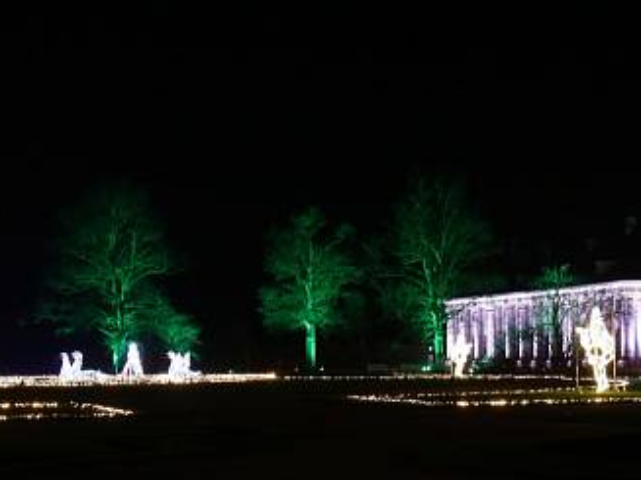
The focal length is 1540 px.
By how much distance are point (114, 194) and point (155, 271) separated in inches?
176

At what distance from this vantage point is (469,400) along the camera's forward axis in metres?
38.7

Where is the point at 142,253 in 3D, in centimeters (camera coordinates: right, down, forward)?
(-919, 71, 7992)

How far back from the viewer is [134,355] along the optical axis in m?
69.4

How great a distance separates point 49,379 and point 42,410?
3109cm

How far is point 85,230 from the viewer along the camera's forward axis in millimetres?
79799

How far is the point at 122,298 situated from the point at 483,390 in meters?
36.9

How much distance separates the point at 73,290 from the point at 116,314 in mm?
2729

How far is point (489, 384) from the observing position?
52.4 metres

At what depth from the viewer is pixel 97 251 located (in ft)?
261

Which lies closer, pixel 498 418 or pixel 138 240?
pixel 498 418

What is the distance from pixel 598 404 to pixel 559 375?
31.1 metres

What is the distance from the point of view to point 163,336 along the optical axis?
79419mm

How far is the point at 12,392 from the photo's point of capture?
49.2 metres

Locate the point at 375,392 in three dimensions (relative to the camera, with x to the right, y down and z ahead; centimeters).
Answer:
(163, 452, 4549)

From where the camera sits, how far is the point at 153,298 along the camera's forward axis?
79.6 metres

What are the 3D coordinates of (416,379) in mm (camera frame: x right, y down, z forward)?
(3864, 5594, 61719)

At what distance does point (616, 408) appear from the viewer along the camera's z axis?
113 ft

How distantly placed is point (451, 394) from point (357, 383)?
585 inches
